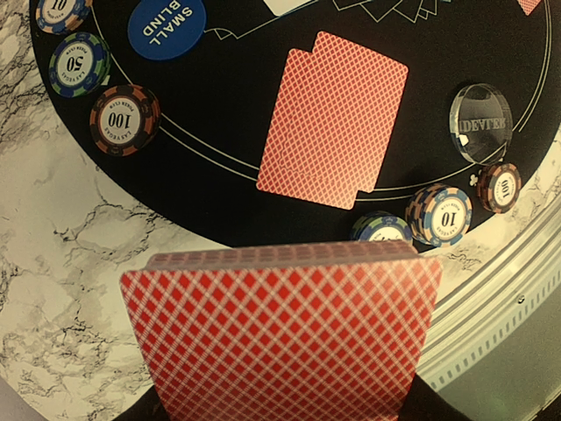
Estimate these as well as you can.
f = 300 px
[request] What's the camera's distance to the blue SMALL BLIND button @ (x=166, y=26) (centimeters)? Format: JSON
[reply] {"value_cm": 14}
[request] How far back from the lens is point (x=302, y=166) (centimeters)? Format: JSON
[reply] {"value_cm": 18}
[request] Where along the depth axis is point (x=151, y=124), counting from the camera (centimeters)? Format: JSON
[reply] {"value_cm": 14}
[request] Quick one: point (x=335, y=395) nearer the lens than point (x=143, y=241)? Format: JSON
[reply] {"value": true}
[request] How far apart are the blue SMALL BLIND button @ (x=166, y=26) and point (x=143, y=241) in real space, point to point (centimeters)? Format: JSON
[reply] {"value_cm": 14}
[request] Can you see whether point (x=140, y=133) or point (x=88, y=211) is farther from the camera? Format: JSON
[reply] {"value": "point (x=88, y=211)"}
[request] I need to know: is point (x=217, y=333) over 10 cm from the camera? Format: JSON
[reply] {"value": false}
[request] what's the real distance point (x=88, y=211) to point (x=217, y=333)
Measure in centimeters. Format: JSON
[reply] {"value_cm": 17}
